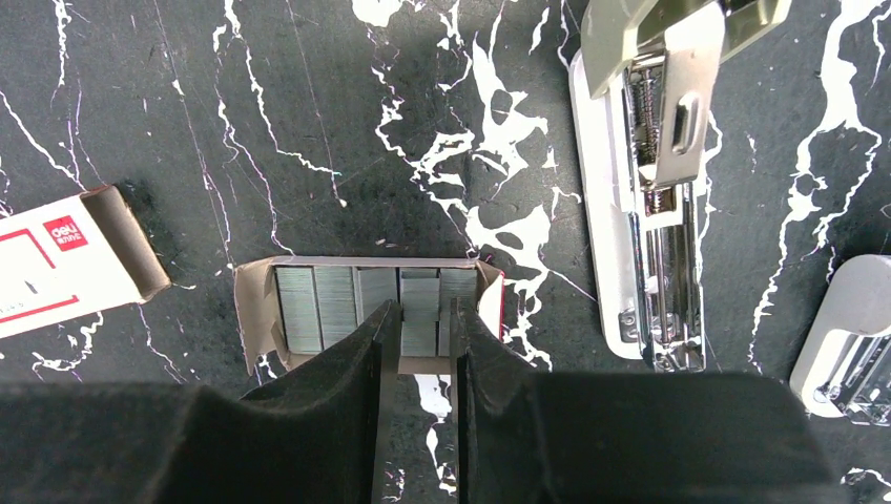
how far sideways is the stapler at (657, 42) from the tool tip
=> 4.7 cm to the right
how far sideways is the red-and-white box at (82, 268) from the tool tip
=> 10.7 cm to the left
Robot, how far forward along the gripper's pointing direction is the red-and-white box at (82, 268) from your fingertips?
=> ~0.8 cm
